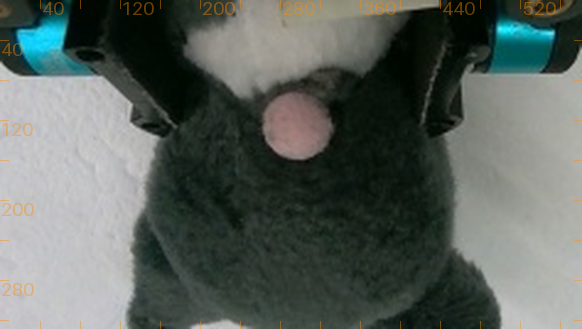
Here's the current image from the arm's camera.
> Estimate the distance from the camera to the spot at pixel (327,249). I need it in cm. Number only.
7.8
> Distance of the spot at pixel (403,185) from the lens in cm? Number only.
7.9
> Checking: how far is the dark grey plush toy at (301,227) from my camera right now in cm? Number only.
7.8
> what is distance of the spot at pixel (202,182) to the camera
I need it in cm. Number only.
8.5
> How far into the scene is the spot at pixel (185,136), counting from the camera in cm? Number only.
8.9
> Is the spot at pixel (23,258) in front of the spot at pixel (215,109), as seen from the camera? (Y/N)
N.
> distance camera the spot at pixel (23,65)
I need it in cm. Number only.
8.6
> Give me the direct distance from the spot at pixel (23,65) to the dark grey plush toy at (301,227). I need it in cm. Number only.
4.9
